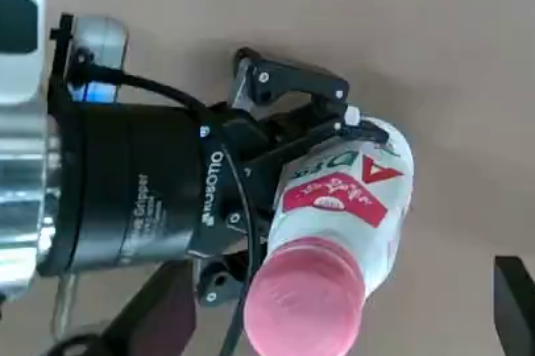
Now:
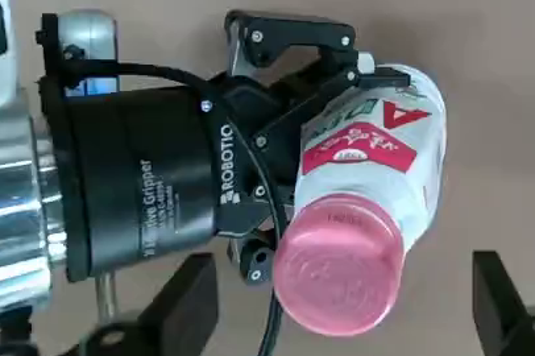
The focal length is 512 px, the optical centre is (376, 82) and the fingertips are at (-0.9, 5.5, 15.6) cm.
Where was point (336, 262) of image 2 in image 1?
[304, 301]
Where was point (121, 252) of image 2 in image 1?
[101, 256]
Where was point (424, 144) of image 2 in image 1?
[394, 203]
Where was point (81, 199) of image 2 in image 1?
[79, 200]
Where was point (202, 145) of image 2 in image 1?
[194, 168]
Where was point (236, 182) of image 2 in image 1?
[214, 206]
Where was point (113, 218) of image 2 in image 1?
[103, 223]
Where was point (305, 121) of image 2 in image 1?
[288, 161]
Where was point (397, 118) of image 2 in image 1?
[373, 173]
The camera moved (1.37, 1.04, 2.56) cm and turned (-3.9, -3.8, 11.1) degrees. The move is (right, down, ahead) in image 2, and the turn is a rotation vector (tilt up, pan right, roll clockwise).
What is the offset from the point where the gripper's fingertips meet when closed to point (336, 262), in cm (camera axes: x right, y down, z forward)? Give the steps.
Match in image 1: (304, 301)
Lens distortion: small
Without the rotation = (304, 301) rotated by (3.9, 3.8, -11.1) degrees = (378, 266)
Disparity in x = 378 - 336 = 42 px
Pixels from centre = 378 - 376 = 2 px
Depth = (focal length * move right - pixels from centre * move ahead) / disparity = (512 * 1.37 - 2 * 2.56) / 42 = (701.44 - 5.12) / 42 = 696.32 / 42 = 16.6 cm
Right of the camera = (x - centre x) * depth / focal length = (336 - 376) * 16.6 / 512 = -1.3 cm
Down from the camera = (y - centre y) * depth / focal length = (262 - 82) * 16.6 / 512 = 5.8 cm
From the fingertips = (right, down, depth) - fingertips = (-1.3, 5.8, 16.6) - (-0.9, 5.5, 15.6) = (-0.4, 0.3, 1.0) cm
Is that point where the fingertips would close? maybe
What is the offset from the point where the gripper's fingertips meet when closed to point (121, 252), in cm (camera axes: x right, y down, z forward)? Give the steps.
Match in image 1: (101, 256)
Lens distortion: small
Without the rotation = (101, 256) rotated by (3.9, 3.8, -11.1) degrees = (182, 257)
Disparity in x = 182 - 121 = 61 px
Pixels from centre = 182 - 376 = -194 px
Depth = (focal length * move right - pixels from centre * move ahead) / disparity = (512 * 1.37 - (-194) * 2.56) / 61 = (701.44 - (-496.64)) / 61 = 1198.08 / 61 = 19.6 cm
Right of the camera = (x - centre x) * depth / focal length = (121 - 376) * 19.6 / 512 = -9.8 cm
Down from the camera = (y - centre y) * depth / focal length = (252 - 82) * 19.6 / 512 = 6.5 cm
From the fingertips = (right, down, depth) - fingertips = (-9.8, 6.5, 19.6) - (-0.9, 5.5, 15.6) = (-8.9, 1.0, 4.0) cm
Is that point where the fingertips would close? no
